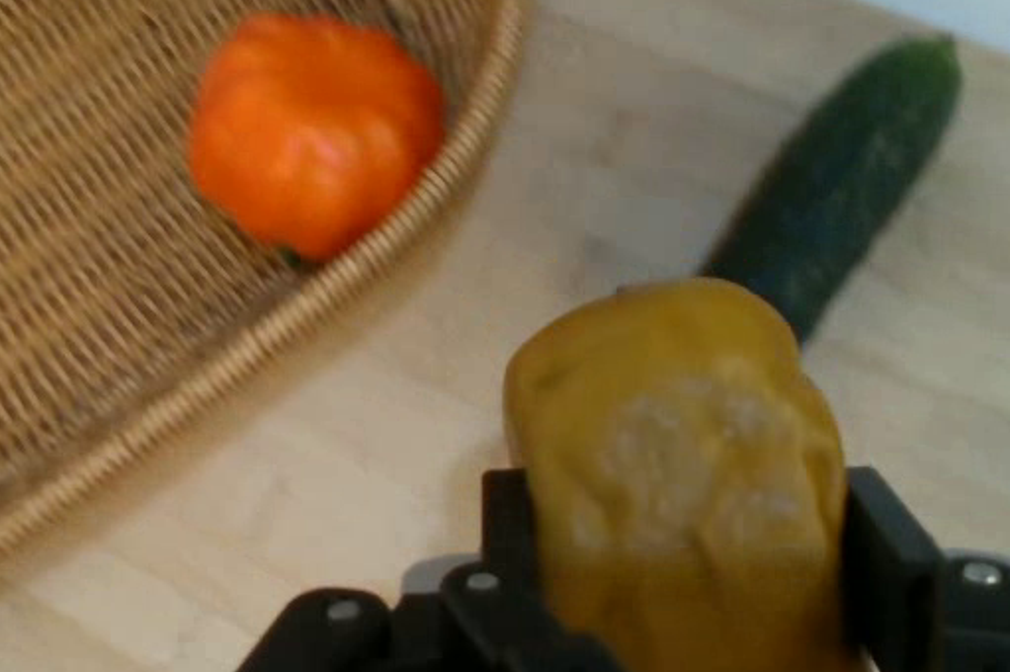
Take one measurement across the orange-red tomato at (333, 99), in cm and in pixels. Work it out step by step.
True size ~ 7.6 cm
Edges: (228, 217), (391, 34)
Size in the image = sqrt((391 - 228)**2 + (217 - 34)**2) = 245 px
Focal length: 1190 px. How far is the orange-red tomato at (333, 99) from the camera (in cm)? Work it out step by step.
Distance = focal length * true size / size in the image = 1190 * 7.6 / 245 = 36.9 cm
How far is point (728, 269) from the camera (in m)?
0.365
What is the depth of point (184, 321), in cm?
40.5
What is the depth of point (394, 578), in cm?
38.7
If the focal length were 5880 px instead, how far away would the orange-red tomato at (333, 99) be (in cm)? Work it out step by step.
Distance = focal length * true size / size in the image = 5880 * 7.6 / 245 = 182.4 cm
